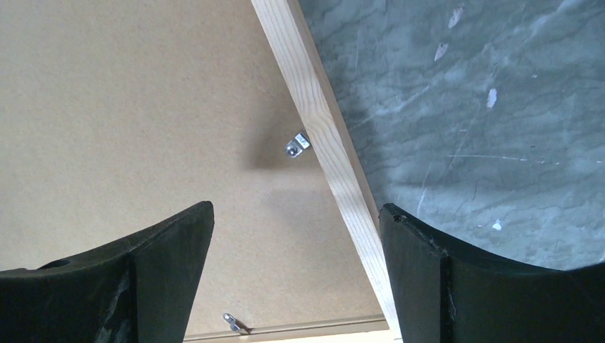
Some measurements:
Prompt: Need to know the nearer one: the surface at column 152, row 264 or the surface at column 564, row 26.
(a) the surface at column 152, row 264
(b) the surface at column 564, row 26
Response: a

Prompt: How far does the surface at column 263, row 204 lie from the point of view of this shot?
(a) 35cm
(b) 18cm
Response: b

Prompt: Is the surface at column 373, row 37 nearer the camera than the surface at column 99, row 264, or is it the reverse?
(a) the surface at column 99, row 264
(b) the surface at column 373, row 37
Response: a

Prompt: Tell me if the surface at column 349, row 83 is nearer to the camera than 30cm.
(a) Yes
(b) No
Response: a

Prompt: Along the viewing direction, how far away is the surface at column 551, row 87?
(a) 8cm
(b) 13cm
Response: b

